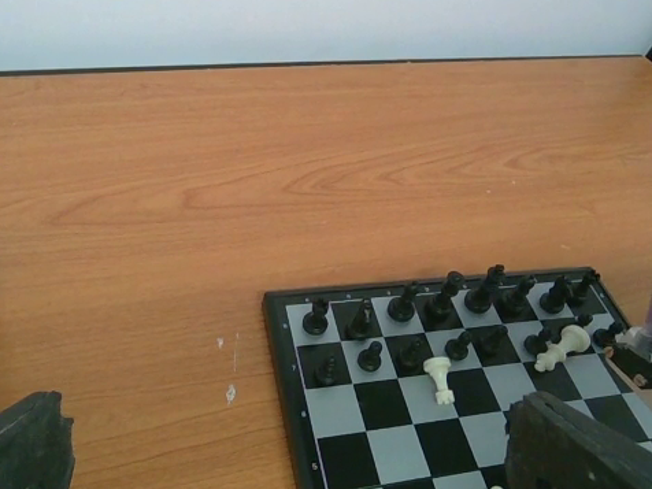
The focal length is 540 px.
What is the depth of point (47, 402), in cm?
9.3
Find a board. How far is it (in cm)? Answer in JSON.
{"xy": [392, 463], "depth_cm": 31.7}
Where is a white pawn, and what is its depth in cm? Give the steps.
Position in the image: (575, 337)
Edge pixels: (536, 362), (585, 332)
Size in pixels = sqrt((585 - 536)^2 + (362 - 332)^2) = 57 px
Actual size: about 4.2 cm
Depth = focal length * actual size / size in pixels = 540 * 4.2 / 57 = 39.8 cm
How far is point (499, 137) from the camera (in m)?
0.582
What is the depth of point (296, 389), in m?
0.342
